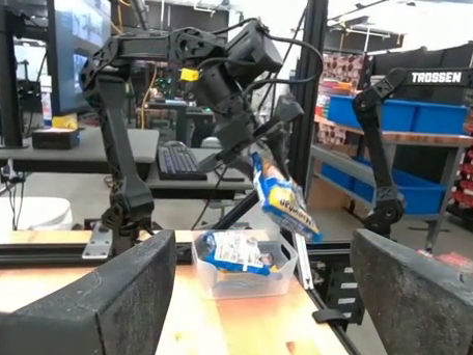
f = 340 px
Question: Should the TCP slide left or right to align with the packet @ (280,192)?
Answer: Right, I think.

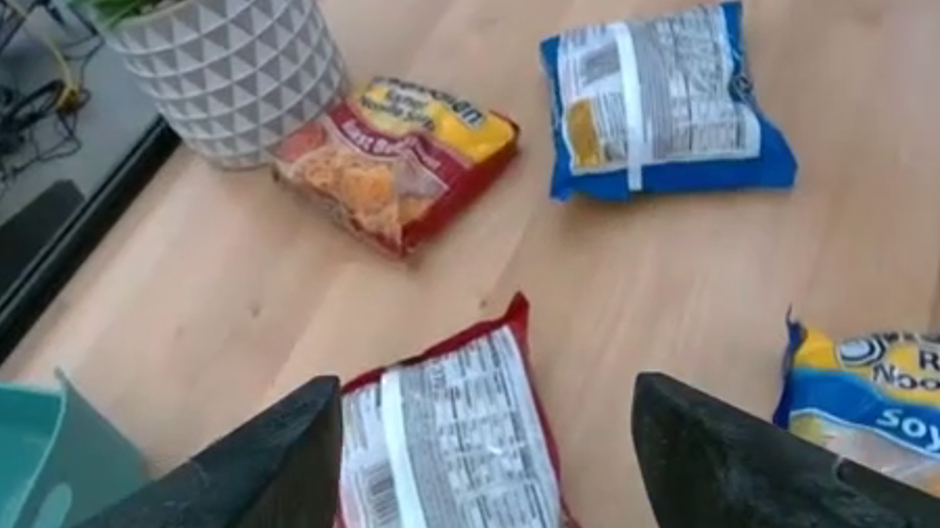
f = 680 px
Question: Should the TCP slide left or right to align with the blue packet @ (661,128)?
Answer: Right, I think.

